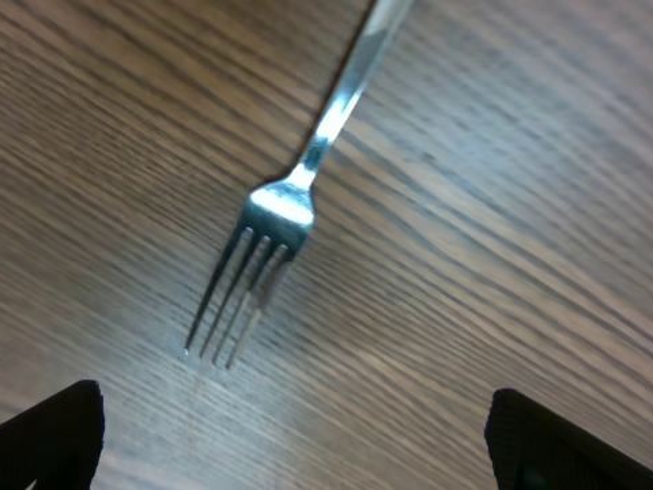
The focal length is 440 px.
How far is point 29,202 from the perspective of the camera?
145 millimetres

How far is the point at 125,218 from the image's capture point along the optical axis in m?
0.15

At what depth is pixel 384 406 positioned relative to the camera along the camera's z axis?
17.7 cm

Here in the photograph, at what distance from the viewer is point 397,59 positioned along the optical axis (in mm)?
139

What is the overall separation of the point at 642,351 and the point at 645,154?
0.08 m

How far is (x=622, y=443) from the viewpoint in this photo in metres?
0.19

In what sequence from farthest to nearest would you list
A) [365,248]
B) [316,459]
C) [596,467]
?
[316,459], [365,248], [596,467]

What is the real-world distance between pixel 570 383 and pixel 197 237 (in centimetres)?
15.4

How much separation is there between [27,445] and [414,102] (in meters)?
0.13

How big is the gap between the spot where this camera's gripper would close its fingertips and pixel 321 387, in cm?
8.1

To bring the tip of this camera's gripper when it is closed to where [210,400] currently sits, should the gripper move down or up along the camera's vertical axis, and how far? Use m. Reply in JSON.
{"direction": "down", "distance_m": 0.028}

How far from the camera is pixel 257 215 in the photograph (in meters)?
0.15

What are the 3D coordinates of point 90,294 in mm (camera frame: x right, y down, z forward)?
(-87, 18, 156)

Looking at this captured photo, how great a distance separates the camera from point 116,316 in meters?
0.16

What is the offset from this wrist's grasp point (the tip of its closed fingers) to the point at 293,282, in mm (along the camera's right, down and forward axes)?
(-5, -21, 64)

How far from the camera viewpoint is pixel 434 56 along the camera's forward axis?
139mm

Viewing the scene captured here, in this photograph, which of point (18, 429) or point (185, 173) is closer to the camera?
point (18, 429)

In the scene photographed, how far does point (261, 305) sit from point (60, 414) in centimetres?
8.9

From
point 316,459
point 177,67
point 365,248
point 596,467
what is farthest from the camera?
point 316,459

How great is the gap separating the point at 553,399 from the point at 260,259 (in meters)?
0.13

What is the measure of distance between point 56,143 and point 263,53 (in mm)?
74

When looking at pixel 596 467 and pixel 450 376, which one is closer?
pixel 596 467

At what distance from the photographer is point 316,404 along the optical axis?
0.17m

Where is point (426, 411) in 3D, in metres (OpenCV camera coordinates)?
(0.040, 0.067, 0.179)

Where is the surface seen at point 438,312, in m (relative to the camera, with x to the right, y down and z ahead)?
(0.041, 0.025, 0.166)

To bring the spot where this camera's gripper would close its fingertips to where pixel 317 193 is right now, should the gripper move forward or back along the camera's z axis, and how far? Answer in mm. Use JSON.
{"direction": "forward", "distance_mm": 55}

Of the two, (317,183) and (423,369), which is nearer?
(317,183)
